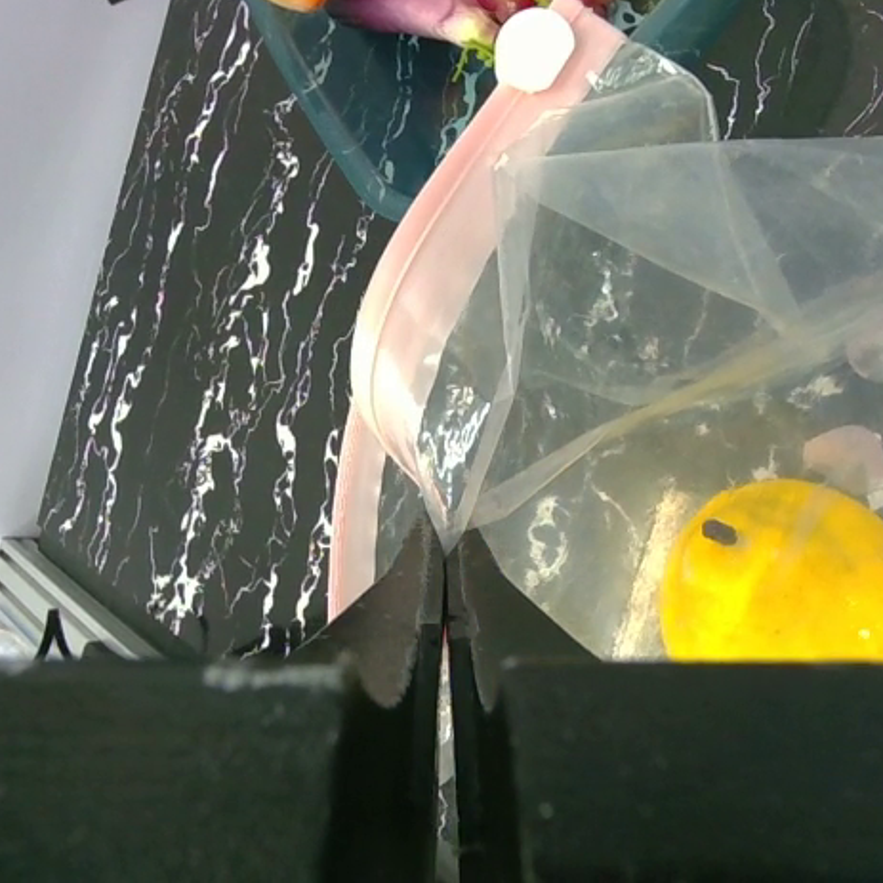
> How far from the pink zipper near (391,332) is the white slider near (536,48)?
[A] 11.6 cm
[B] 6.3 cm
[B] 6.3 cm
> What's the grasp width for the white slider near (536,48)?
[A] 2.5 cm
[B] 1.4 cm
[B] 1.4 cm
> Please tell me the depth of the pink zipper near (391,332) as seen from the camera.
[A] 30.0 cm
[B] 15.2 cm
[B] 15.2 cm
